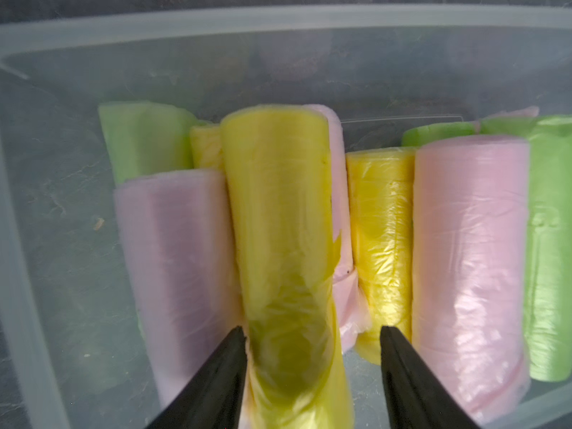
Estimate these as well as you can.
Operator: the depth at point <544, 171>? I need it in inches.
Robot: Depth: 4.4 in.
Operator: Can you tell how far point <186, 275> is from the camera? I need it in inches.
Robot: Somewhere near 3.8 in.
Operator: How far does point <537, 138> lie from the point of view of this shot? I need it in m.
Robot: Maybe 0.111 m.
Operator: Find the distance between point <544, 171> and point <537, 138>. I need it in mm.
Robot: I'd say 16 mm.
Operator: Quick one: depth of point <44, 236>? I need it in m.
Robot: Approximately 0.177 m.
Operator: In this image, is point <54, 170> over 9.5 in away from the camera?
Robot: No.
